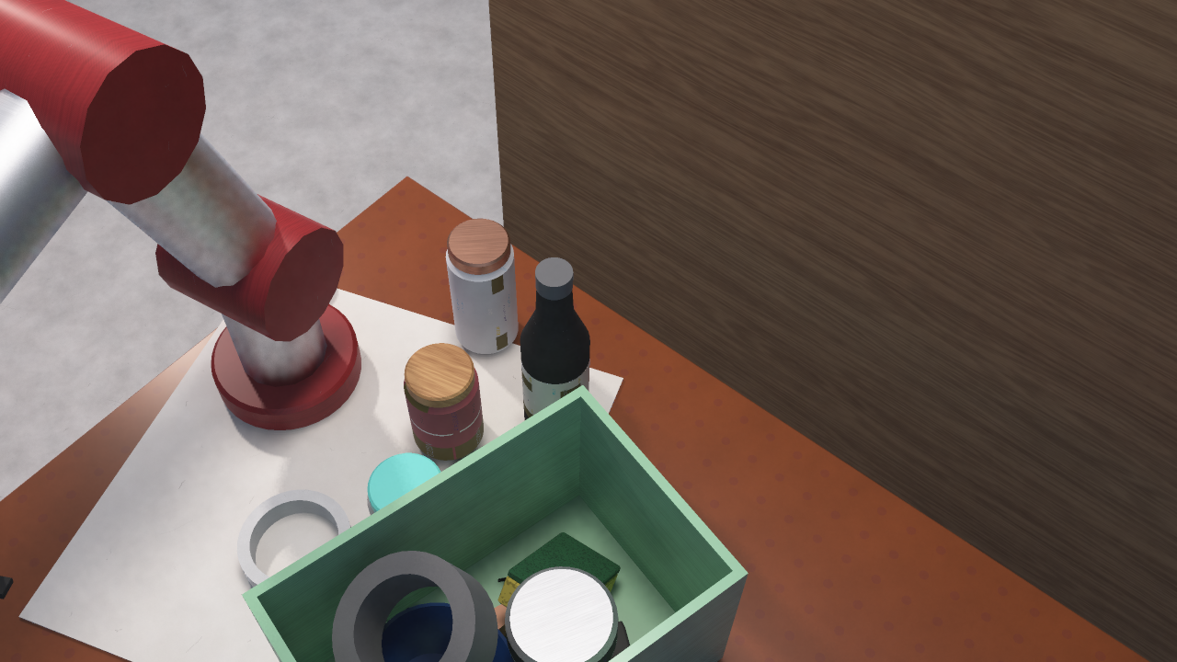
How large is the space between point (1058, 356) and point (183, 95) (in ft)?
2.515

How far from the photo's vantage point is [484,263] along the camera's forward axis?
1.038 meters

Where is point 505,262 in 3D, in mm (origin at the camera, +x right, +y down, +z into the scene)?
(-75, -62, 1054)

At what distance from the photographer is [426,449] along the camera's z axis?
1.067 metres

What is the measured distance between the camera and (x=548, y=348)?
96.5cm

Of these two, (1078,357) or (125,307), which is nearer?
(1078,357)

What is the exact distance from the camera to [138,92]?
70.9cm

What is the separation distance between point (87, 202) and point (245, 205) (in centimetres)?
150.3

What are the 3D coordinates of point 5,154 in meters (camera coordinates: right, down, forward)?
(-0.342, -0.103, 0.682)

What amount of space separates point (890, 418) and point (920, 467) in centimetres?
7.2

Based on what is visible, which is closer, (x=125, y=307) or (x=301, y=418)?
(x=301, y=418)

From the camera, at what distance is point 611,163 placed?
1305 mm

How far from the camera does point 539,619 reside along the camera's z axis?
2.844ft

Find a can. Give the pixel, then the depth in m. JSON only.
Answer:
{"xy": [561, 618], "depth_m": 0.867}

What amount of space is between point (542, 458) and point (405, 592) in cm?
15.8

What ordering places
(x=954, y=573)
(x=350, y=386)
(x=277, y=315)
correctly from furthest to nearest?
(x=350, y=386) → (x=954, y=573) → (x=277, y=315)

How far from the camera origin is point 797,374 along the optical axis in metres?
1.335

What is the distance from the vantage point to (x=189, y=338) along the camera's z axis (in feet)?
6.679
